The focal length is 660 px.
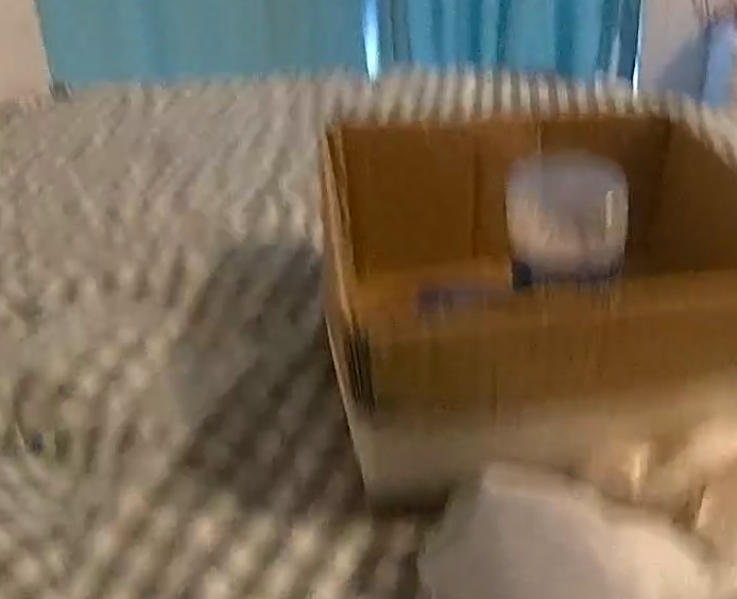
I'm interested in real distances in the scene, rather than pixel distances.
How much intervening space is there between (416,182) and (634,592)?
9.75 inches

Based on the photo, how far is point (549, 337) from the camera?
0.644 ft

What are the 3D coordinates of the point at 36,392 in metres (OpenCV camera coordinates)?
(-0.161, 0.040, 0.286)

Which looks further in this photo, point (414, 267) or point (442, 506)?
point (414, 267)

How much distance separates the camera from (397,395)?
0.20m

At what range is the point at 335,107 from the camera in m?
0.62

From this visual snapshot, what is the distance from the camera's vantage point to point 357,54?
2146mm

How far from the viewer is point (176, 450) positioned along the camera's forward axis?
0.26 meters

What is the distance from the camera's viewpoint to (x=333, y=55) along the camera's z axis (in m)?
1.95

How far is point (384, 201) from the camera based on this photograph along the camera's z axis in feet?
1.20

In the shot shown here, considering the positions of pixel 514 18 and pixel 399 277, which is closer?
pixel 399 277

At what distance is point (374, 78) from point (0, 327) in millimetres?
471

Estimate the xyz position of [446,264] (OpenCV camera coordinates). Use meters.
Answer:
(0.047, -0.021, 0.393)

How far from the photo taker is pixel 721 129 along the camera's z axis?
0.56 metres

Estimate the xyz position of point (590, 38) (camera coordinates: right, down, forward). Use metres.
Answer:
(0.789, -0.960, 2.123)

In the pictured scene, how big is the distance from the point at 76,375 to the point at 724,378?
0.29 metres

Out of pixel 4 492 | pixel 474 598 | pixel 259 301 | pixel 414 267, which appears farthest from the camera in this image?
pixel 414 267

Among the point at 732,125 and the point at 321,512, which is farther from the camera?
the point at 732,125

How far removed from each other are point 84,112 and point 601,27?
1.97m

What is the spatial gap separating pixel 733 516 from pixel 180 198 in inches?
16.79

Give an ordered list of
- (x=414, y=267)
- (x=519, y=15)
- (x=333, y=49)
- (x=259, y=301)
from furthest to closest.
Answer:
1. (x=519, y=15)
2. (x=333, y=49)
3. (x=414, y=267)
4. (x=259, y=301)

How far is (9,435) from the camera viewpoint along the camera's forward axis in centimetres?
27.5

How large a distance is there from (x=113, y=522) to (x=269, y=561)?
0.217ft
